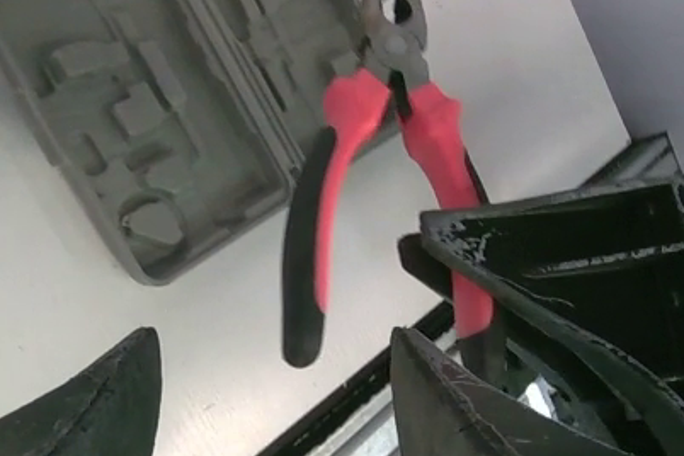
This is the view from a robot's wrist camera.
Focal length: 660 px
1. Would the grey case @ (x=171, y=53) have to move leftward in the picture to reach its centre?
no
2. If you cut the photo in half but wanted to keep the part of the grey case @ (x=171, y=53), which half would you keep, left or right?
left
